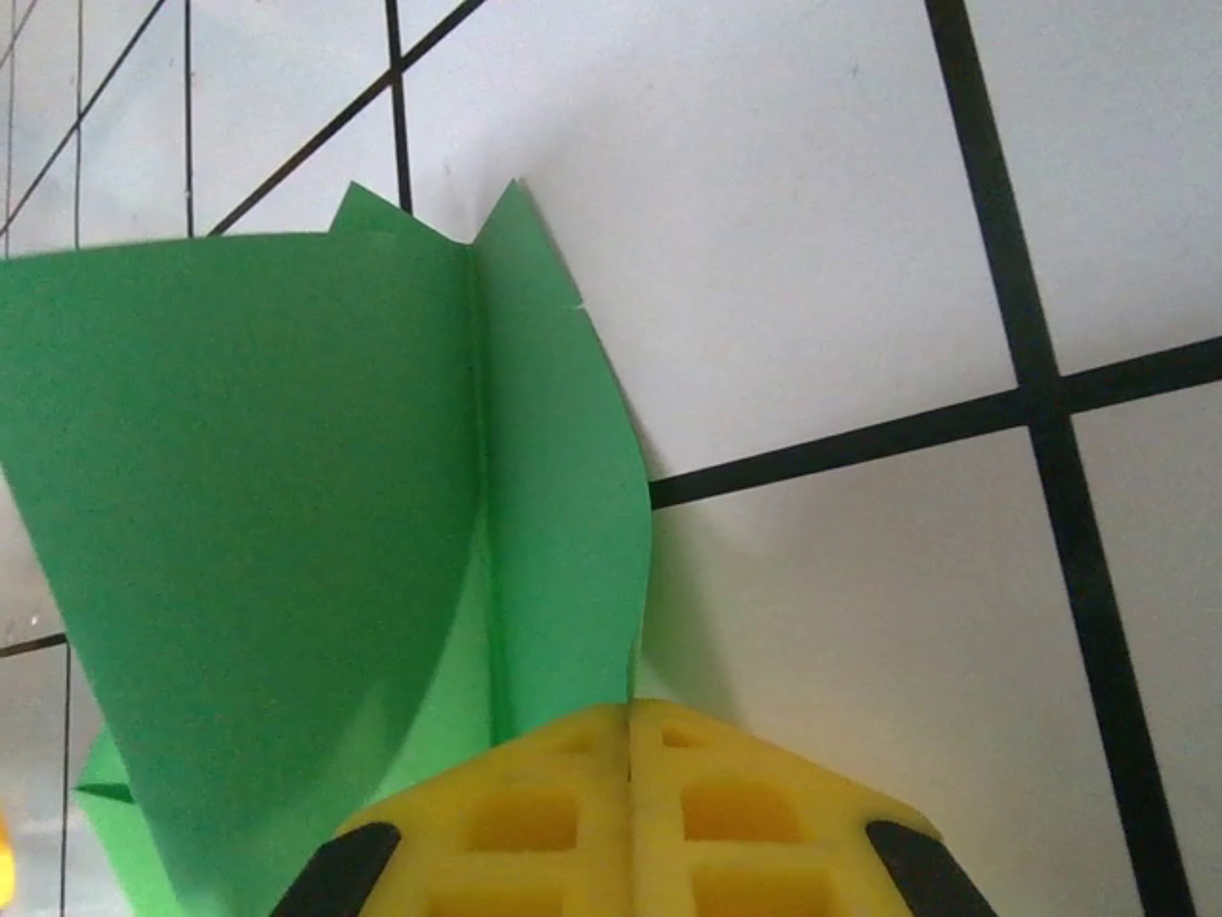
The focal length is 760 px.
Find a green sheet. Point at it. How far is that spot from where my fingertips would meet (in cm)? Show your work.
Where the fingertips would meet: at (627, 745), depth ≈ 9.3 cm
Green sheet: at (325, 472), depth ≈ 9.7 cm
Ahead = object depth - fingertip depth = 9.7 - 9.3 = 0.4 cm
Right of the fingertips ≈ -3.9 cm
Down from the fingertips ≈ -3.4 cm
Distance = √(ahead² + right² + down²) = √(0.4² + (-3.9)² + (-3.4)²) = 5.2 cm
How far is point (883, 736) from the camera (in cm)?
8.4
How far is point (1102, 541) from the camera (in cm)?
7.2
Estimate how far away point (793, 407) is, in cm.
9.4
